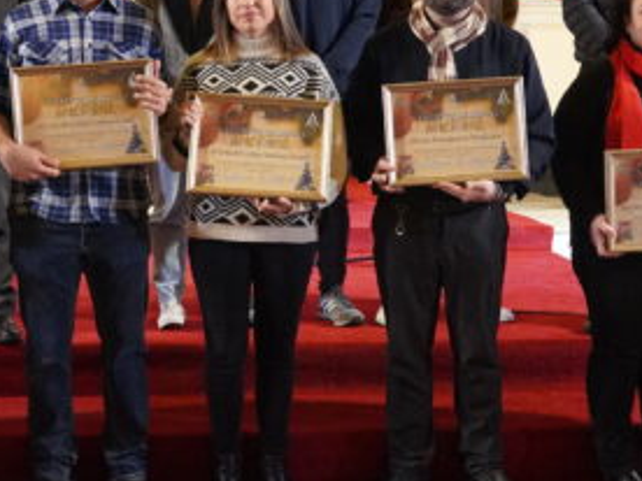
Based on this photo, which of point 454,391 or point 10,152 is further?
point 454,391

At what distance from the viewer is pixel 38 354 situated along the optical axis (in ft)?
12.7

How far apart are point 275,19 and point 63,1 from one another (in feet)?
2.04

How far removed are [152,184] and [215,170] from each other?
0.66m

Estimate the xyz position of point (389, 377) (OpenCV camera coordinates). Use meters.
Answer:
(0.21, 0.42, 4.11)

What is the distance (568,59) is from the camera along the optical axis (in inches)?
368

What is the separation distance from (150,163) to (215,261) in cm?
35

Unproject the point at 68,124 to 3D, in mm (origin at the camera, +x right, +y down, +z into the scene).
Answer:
(-704, -324, 3695)

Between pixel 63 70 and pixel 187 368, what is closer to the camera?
pixel 63 70

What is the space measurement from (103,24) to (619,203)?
63.2 inches

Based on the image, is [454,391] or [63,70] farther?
[454,391]

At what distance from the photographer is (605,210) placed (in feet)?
13.2

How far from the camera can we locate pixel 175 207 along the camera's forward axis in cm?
483

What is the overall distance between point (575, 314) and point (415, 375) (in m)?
1.48

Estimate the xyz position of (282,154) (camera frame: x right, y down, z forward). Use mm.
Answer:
(-108, -241, 3740)

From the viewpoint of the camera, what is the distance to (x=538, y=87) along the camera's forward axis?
4059 millimetres

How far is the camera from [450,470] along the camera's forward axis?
4.42 meters

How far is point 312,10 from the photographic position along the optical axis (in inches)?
186

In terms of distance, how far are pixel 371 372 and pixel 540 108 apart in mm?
1265

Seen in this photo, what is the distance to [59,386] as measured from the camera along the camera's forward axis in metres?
3.91

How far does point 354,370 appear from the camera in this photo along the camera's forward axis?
4.81 metres
